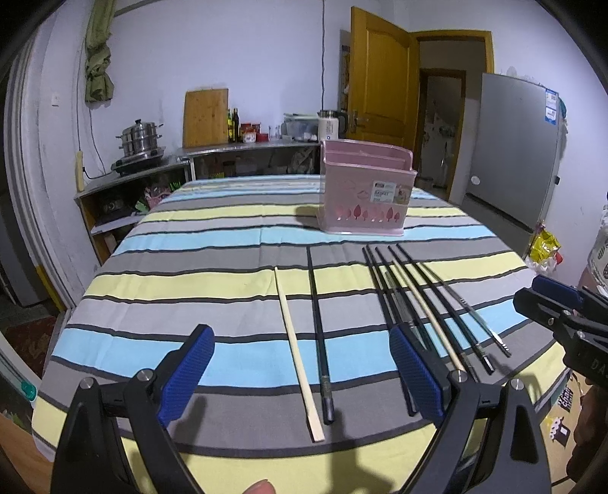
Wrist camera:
**Question:** Pixel (470, 129) or pixel (222, 350), farther from camera? Return JSON.
**Answer:** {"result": "pixel (470, 129)"}

**Question:** Please compute the straight-line distance between pixel (470, 129) and pixel (442, 198). Measure in inches. Round it. Return JSON.
**Answer:** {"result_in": 47}

**Question:** Ranking pixel (442, 198) and pixel (297, 225) by distance from the camera, which comes out farther? Return JSON.
**Answer:** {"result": "pixel (442, 198)"}

**Question:** does pixel (265, 304) exceed 17 inches in distance from the camera
Return JSON.
**Answer:** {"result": false}

**Question:** Pixel (501, 269) is it farther from camera than pixel (452, 381)? Return JSON.
**Answer:** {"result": true}

**Question:** what is distance between pixel (297, 225) and pixel (222, 350)
Measure in inches. Round it. Return JSON.
**Answer:** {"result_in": 9}

